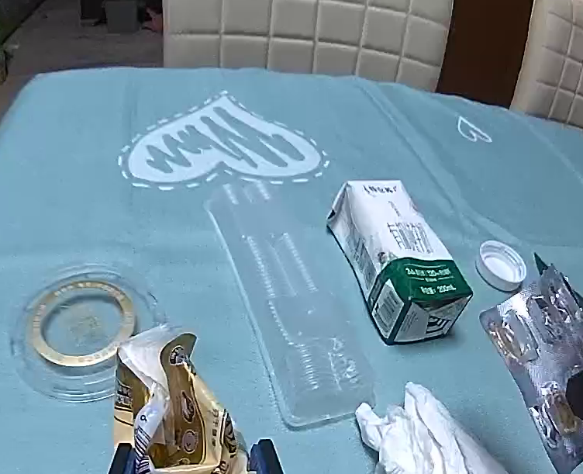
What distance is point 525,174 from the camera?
0.461m

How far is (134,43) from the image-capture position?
2.573 metres

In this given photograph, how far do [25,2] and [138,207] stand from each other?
11.550 feet

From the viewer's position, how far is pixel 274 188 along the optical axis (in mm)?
350

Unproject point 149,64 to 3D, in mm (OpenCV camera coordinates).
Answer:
(-703, -943, 2350)

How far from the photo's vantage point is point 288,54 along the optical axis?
0.618 m

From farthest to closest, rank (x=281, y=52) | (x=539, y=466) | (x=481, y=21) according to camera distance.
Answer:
(x=481, y=21) > (x=281, y=52) > (x=539, y=466)

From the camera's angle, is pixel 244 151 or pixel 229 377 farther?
pixel 244 151

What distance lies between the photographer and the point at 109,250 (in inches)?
10.94

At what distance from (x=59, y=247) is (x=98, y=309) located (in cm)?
6.0

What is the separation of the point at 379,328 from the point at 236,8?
1.539ft

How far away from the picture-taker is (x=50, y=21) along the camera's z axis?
2.910 metres

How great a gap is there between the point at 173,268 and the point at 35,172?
154 mm

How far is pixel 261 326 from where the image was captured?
0.831ft

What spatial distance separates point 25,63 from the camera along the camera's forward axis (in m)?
2.306

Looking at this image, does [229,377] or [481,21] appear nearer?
[229,377]

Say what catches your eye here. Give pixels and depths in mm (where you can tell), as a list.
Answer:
- milk carton (401, 261): 254 mm
- white tissue (436, 467): 185 mm
- gold ring (83, 327)
- white cap (501, 261): 330 mm
- clear plastic bottle (288, 312)
- crumpled yellow snack wrapper (172, 428): 112 mm

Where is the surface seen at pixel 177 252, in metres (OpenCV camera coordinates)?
(-0.069, 0.009, 0.285)
